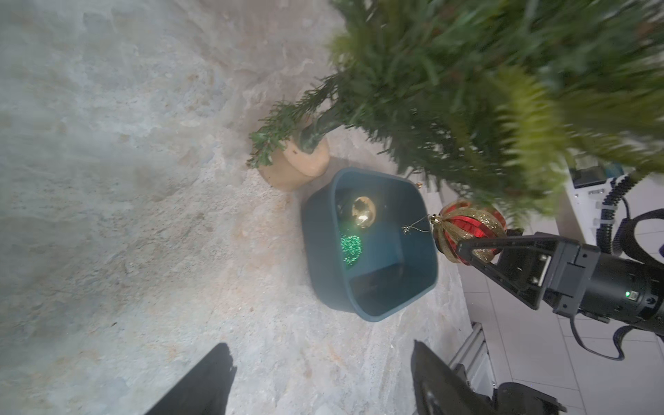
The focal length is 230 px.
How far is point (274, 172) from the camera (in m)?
0.25
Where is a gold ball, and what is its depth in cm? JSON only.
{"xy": [363, 211], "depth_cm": 29.7}
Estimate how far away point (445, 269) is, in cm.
55.6
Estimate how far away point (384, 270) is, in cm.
37.7
